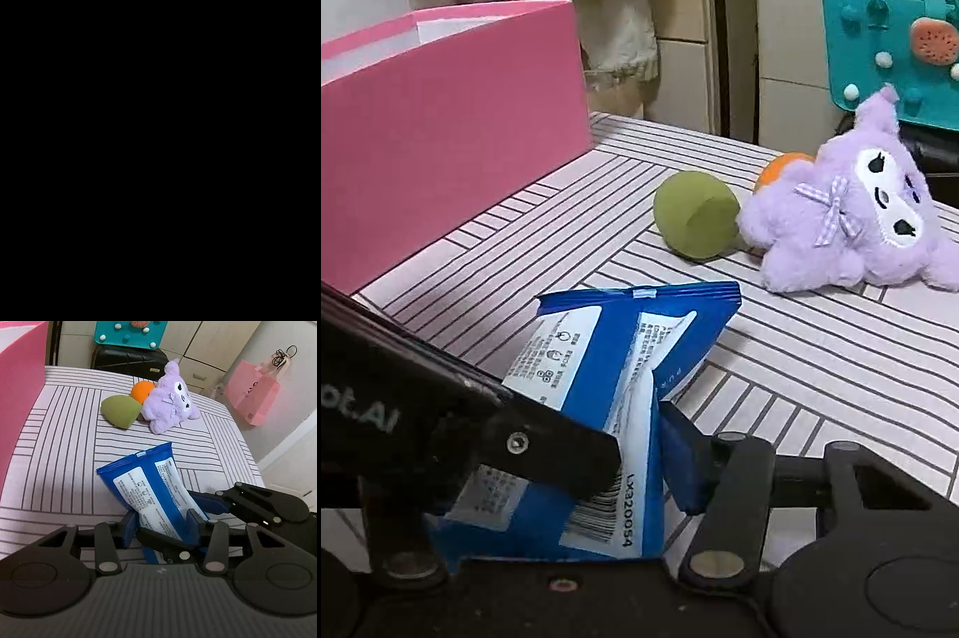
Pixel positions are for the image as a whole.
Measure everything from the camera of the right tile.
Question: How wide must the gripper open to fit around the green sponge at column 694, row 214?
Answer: 3.9 centimeters.

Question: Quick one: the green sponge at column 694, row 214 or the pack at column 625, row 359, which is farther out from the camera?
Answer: The green sponge.

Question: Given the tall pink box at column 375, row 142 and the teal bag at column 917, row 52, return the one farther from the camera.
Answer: The teal bag.

